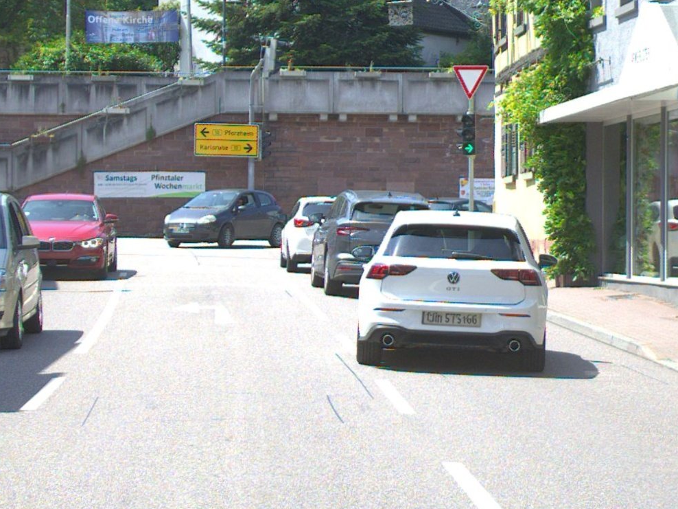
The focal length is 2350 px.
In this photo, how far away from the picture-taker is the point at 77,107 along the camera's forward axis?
76.8 metres

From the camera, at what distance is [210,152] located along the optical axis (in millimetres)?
74331

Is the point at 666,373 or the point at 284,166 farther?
the point at 284,166

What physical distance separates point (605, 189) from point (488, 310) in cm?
1655

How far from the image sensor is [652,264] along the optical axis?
34.6 metres

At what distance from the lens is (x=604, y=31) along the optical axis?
1446 inches

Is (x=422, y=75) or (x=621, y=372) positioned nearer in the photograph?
(x=621, y=372)

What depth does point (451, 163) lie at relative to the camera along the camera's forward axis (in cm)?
7500

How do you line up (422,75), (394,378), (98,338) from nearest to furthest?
1. (394,378)
2. (98,338)
3. (422,75)

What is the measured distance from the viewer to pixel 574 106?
36.0m

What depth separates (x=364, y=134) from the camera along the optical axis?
74769 mm

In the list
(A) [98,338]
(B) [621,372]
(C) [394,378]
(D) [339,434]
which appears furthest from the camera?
(A) [98,338]

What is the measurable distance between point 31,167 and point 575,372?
177ft

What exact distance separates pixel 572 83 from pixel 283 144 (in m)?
37.2

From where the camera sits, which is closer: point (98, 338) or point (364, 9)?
point (98, 338)

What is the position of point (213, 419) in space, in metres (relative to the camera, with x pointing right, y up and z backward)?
(-0.86, -1.12, -16.12)

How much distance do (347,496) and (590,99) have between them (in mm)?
25290

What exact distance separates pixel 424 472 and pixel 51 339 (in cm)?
1235

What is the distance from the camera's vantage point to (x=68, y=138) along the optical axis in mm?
74044

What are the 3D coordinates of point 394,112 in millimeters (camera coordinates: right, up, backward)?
(1755, 4492, -74815)

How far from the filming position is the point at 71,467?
44.0 feet

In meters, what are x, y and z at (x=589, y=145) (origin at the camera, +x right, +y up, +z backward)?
(3.96, 1.70, -37.03)

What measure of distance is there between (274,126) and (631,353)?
4968 cm
